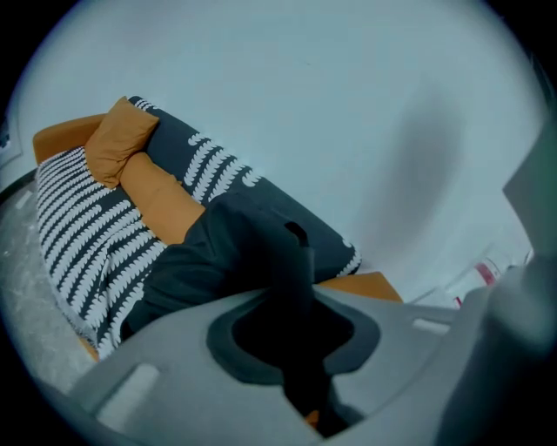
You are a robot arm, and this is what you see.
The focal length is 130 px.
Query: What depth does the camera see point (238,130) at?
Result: Looking through the camera, point (238,130) is about 37.8 centimeters away.
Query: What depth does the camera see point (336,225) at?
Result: Looking through the camera, point (336,225) is about 44.7 centimeters away.
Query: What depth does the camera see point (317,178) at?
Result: Looking through the camera, point (317,178) is about 39.6 centimeters away.
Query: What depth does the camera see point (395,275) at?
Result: Looking through the camera, point (395,275) is about 46.4 centimeters away.
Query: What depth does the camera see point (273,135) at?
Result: Looking through the camera, point (273,135) is about 36.7 centimeters away.
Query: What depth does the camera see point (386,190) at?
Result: Looking through the camera, point (386,190) is about 35.3 centimeters away.
